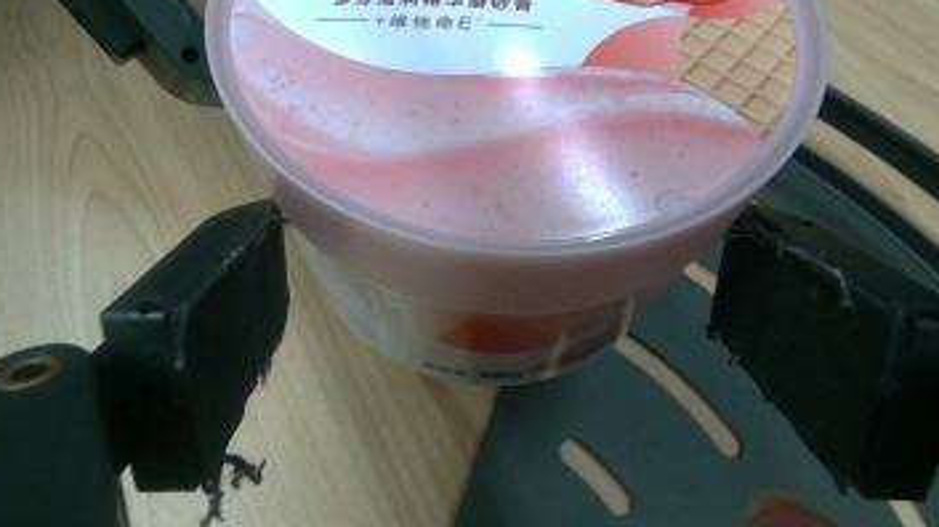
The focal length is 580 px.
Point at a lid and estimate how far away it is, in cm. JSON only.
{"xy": [517, 62], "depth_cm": 7.4}
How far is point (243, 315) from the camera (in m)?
0.075
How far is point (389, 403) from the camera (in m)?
0.178
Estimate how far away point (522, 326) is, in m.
0.079
